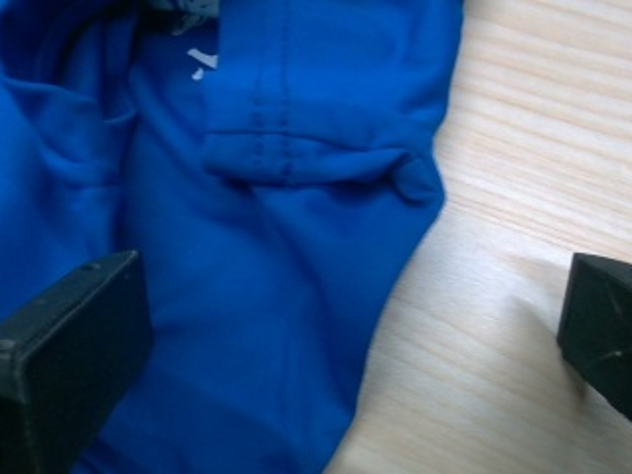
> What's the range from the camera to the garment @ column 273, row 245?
~95 mm.
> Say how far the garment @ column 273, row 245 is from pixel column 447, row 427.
~53 mm.
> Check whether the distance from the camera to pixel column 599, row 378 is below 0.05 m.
Nope.
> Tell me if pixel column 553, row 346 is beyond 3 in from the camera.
Yep.
